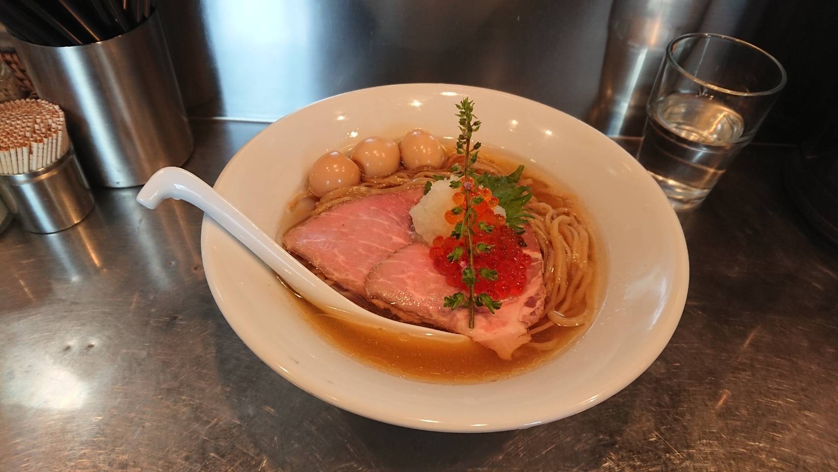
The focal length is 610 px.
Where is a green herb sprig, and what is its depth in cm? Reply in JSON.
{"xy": [469, 218], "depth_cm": 28.1}
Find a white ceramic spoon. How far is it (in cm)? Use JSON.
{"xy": [272, 252], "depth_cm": 27.4}
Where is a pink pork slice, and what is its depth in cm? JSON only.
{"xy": [431, 289], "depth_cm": 29.3}
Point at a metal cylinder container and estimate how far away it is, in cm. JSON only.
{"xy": [116, 102], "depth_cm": 33.5}
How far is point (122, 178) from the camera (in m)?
0.372
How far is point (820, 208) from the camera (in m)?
0.368
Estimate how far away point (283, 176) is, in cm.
32.3
